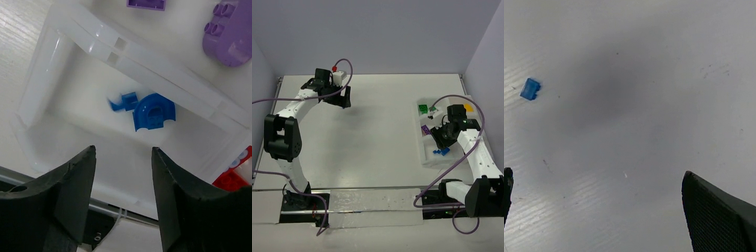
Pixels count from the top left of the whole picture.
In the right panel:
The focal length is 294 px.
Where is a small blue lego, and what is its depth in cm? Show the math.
Position in the image: (530, 89)
Edge pixels: (526, 98), (535, 79)
Span in pixels = √((535 − 526)² + (98 − 79)²) = 21 px
True span ≈ 1.7 cm
Depth = focal length × true span / span in pixels = 294 × 1.7 / 21 = 23.8 cm
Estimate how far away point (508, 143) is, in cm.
24.2
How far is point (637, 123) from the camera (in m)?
0.261
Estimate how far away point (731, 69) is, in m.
0.269
